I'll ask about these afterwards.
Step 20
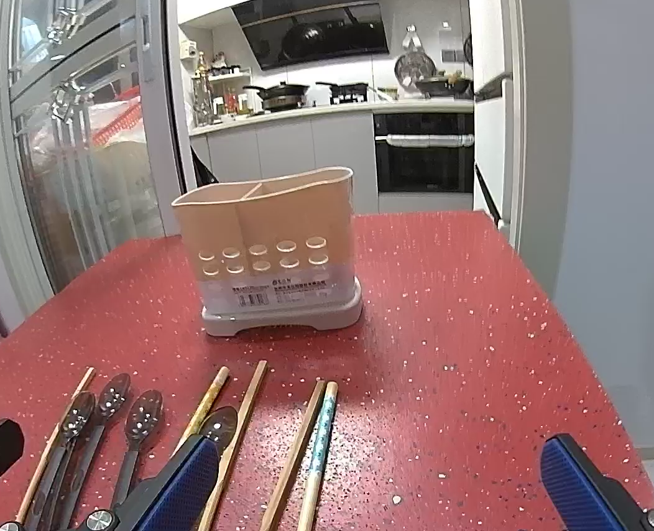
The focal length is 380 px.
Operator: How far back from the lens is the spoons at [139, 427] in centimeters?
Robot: 23.4 cm.
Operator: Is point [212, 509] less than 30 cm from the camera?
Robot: Yes.
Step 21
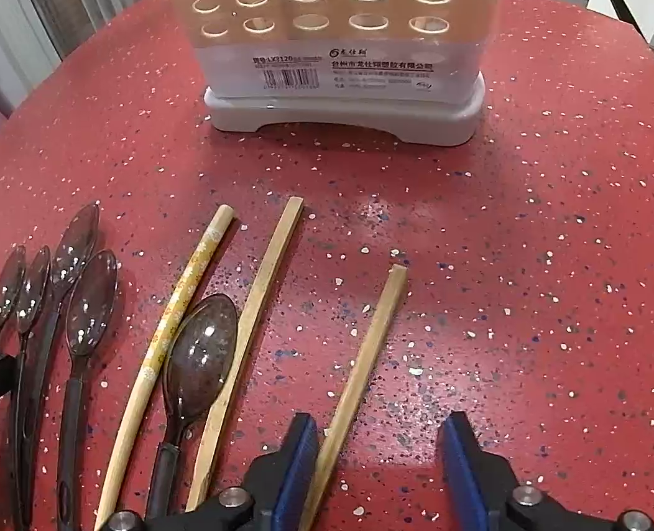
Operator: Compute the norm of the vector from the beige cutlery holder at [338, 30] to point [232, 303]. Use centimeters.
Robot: 12.4 cm.
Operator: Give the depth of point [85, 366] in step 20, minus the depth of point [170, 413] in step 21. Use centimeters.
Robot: 20.2 cm.
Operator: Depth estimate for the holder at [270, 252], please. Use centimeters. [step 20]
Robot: 31.7 cm.
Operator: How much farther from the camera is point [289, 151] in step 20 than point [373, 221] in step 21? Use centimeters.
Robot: 197.7 cm.
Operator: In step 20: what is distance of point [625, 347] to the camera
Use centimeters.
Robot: 51.3 cm.
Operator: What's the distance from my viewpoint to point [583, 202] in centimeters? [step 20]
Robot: 46.1 cm.
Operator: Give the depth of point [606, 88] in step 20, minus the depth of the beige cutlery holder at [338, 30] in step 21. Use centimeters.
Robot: 24.0 cm.
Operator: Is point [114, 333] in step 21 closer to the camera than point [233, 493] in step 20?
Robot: Yes.
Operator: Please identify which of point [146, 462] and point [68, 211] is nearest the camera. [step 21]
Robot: Point [146, 462].
